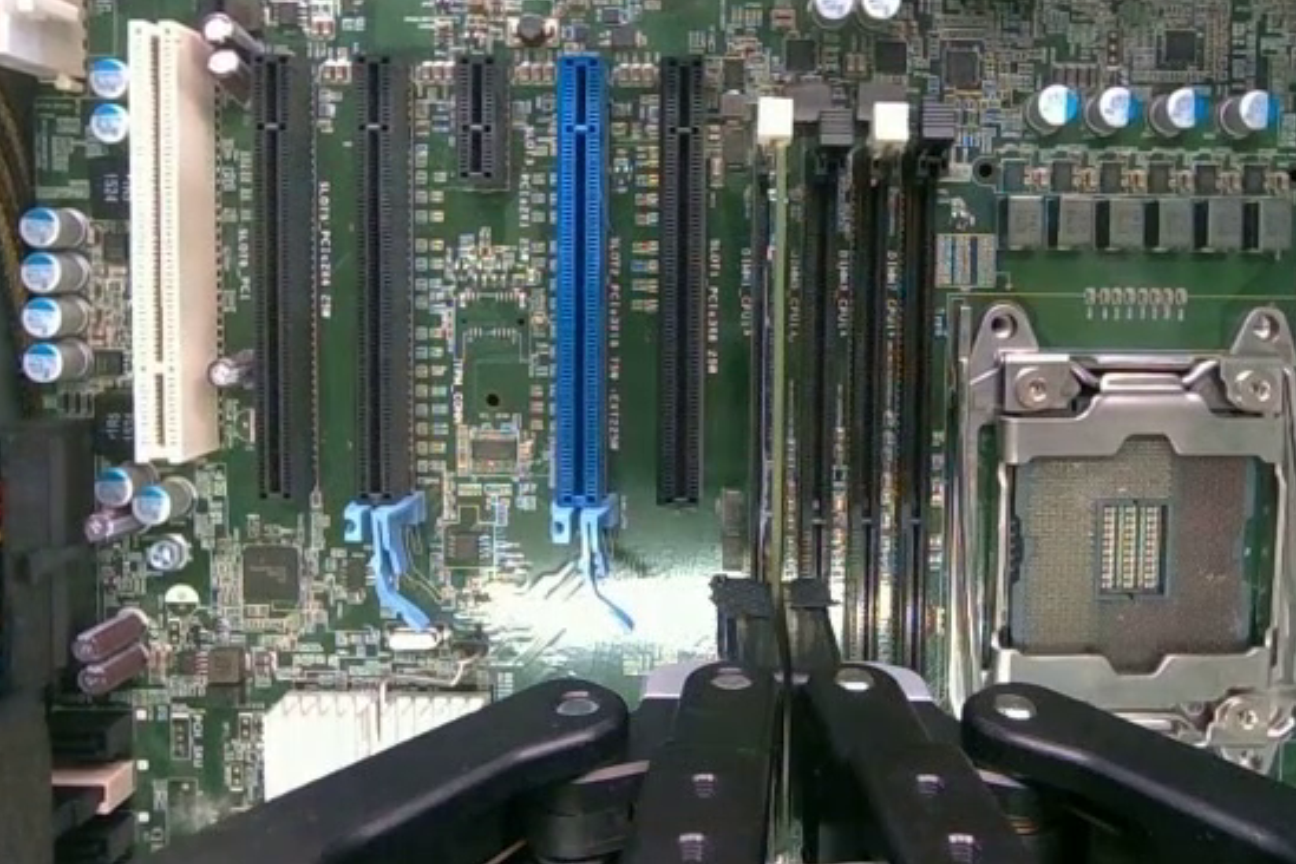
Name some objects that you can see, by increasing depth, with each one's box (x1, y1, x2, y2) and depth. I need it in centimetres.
white expansion slot: [127, 21, 220, 463], 18.0 cm
cylindrical capacitor: [19, 295, 90, 340], 18.5 cm
black expansion slot: [453, 54, 512, 191], 18.6 cm
cylindrical capacitor: [76, 644, 149, 696], 18.6 cm
cylindrical capacitor: [1150, 87, 1199, 137], 18.6 cm
cylindrical capacitor: [1218, 90, 1272, 139], 18.6 cm
cylindrical capacitor: [1025, 85, 1079, 135], 18.7 cm
cylindrical capacitor: [130, 477, 196, 526], 18.7 cm
cylindrical capacitor: [94, 463, 158, 510], 18.7 cm
cylindrical capacitor: [21, 338, 94, 385], 18.7 cm
black expansion slot: [250, 54, 319, 500], 18.9 cm
black expansion slot: [356, 57, 415, 500], 19.0 cm
black memory slot: [656, 57, 708, 508], 19.1 cm
cylindrical capacitor: [71, 607, 149, 663], 19.2 cm

